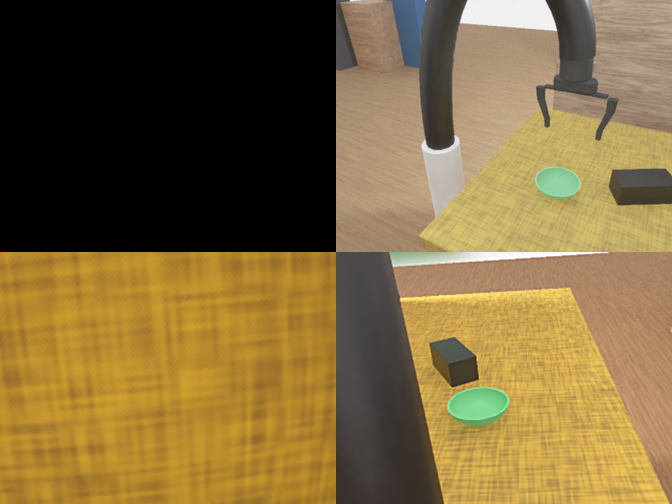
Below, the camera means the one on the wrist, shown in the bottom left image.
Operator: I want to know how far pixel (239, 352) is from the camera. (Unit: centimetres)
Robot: Depth: 18.3 centimetres.
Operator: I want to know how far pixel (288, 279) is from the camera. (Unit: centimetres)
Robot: Depth: 17.7 centimetres.
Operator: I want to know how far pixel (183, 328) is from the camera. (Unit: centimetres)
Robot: Depth: 17.7 centimetres.
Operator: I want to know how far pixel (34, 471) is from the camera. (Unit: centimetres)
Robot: Depth: 18.6 centimetres.
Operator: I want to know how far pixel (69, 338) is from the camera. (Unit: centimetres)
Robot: Depth: 17.1 centimetres.
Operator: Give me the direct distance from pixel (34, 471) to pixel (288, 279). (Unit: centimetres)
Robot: I get 13.9 centimetres.
